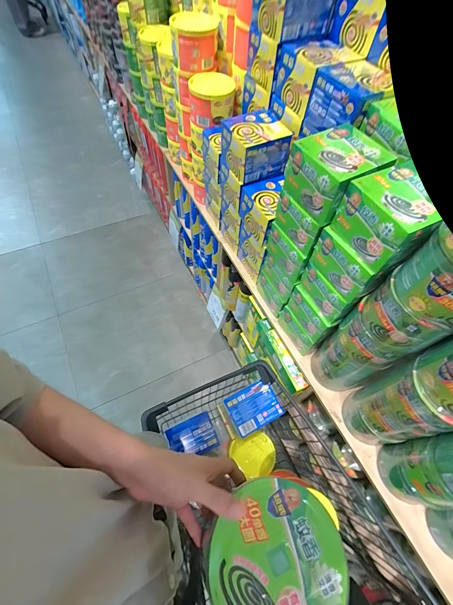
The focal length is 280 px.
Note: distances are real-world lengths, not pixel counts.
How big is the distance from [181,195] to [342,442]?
4.261 ft

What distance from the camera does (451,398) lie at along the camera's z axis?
0.442m

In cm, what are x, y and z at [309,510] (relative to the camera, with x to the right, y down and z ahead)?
(8.7, 21.9, 29.3)

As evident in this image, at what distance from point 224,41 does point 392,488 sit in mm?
1300

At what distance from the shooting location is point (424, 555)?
2.027 ft

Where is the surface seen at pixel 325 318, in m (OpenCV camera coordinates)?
(0.238, 0.038, 0.665)

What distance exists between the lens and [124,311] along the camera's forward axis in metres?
1.790

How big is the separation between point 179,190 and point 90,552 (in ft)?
4.719

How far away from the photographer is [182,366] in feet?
5.397

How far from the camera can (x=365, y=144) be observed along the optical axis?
1.646ft

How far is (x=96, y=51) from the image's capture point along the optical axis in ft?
6.329

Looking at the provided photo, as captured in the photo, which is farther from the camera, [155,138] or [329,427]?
[155,138]

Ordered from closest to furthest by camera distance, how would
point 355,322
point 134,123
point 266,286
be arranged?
1. point 355,322
2. point 266,286
3. point 134,123

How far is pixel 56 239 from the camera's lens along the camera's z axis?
83.03 inches

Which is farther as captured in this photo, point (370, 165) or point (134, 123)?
point (134, 123)

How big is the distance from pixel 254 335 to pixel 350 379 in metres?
0.437

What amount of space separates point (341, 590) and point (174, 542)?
26.1 centimetres

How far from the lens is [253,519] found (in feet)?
0.925

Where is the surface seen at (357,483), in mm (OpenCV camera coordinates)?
(421, 578, 889)

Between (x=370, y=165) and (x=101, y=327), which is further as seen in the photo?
(x=101, y=327)

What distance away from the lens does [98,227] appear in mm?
2199

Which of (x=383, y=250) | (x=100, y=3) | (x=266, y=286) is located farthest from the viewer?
(x=100, y=3)

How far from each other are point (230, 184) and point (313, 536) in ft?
2.635
